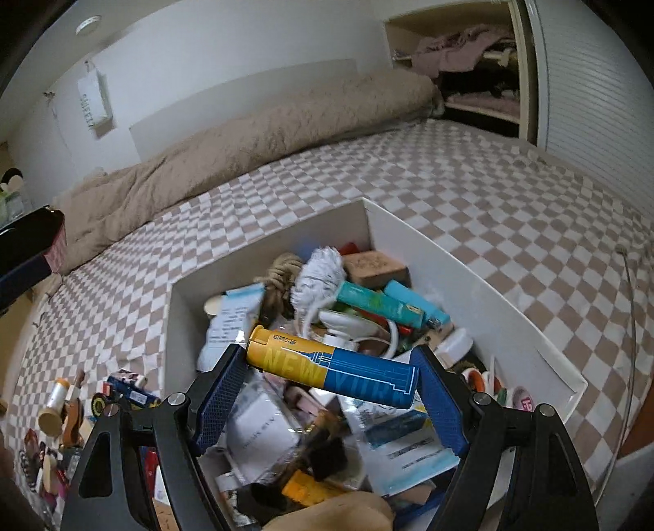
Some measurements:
- Distance (the surface at (278, 250), the white container at (482, 286)): 22.2 centimeters
- the surface at (329, 98) camera range: 80.5 centimeters
- the surface at (256, 436) distance to camera: 16.4 centimeters
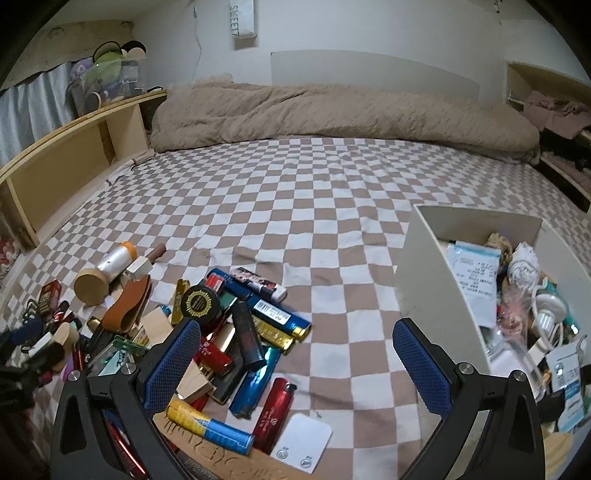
- Distance (the red lighter at (275, 413), the white box at (436, 288)): 17.3 centimeters
- the surface at (316, 372) camera range: 19.8 centimeters
- the red lighter at (275, 413) distance to camera: 16.4 centimeters
